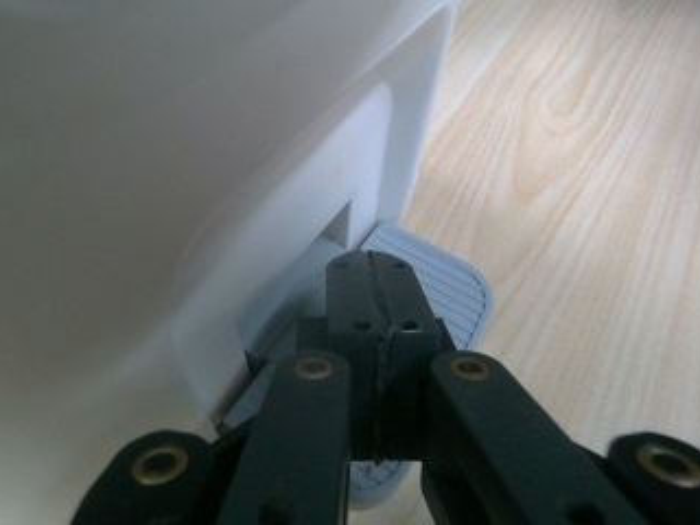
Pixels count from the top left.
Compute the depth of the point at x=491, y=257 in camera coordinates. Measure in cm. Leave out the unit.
14.8
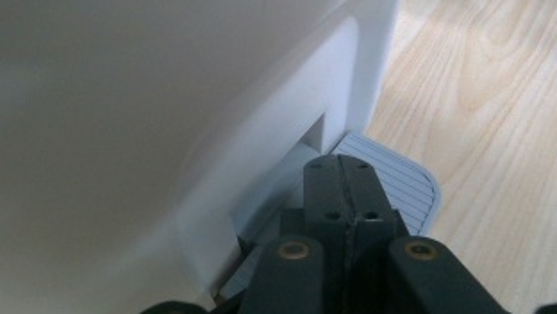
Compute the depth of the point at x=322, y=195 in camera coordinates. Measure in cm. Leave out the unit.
8.8
